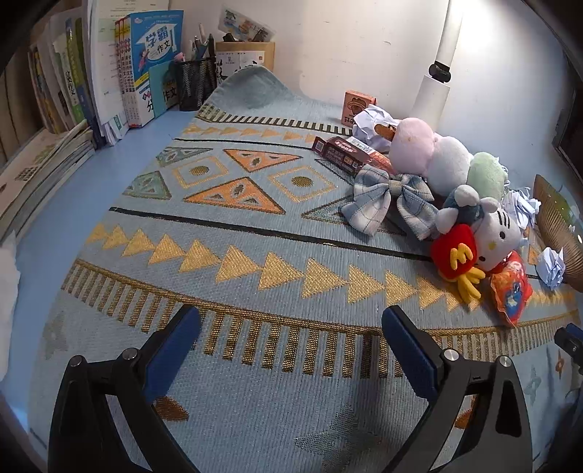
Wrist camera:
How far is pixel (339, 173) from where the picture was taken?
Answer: about 21.1 cm
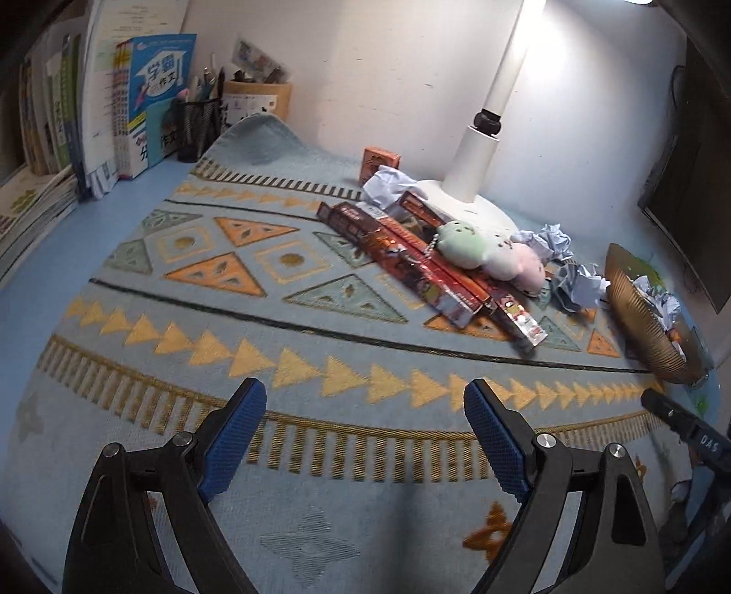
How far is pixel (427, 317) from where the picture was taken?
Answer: about 20.8 cm
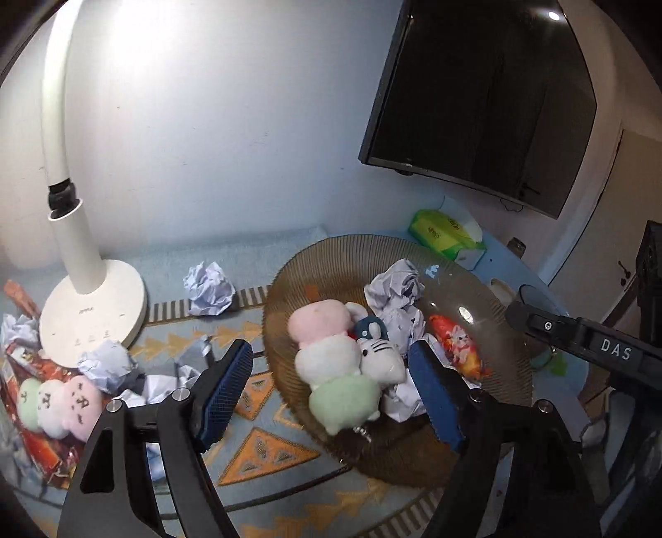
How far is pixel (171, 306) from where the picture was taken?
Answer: about 24.2 cm
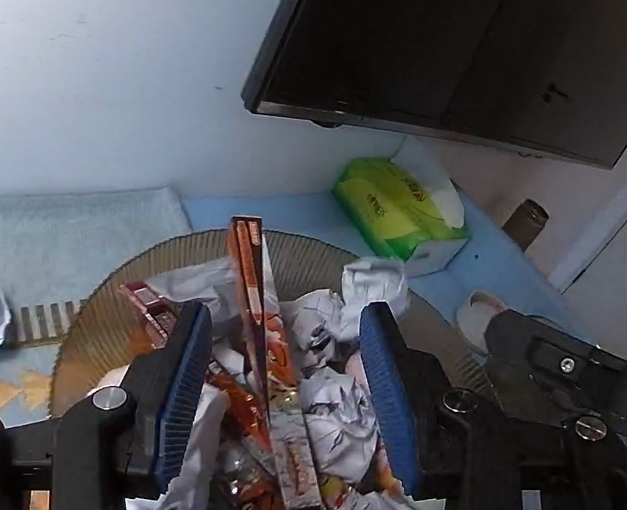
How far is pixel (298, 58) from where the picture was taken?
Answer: about 21.9 cm
